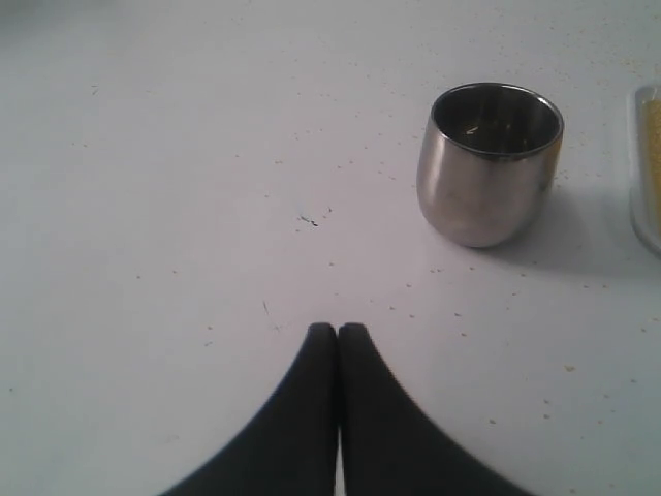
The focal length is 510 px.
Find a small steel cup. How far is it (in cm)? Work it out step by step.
Pixel: (492, 142)
Opposite edges: (468, 246), (505, 84)
Size in the image = √((505 - 468)² + (246 - 84)²) = 166 px
Actual size ≈ 9.3 cm
Depth = focal length · actual size / size in the image = 510 · 9.3 / 166 = 28.6 cm
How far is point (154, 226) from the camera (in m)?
0.312
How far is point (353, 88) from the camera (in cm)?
42.9
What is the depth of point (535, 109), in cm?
27.6
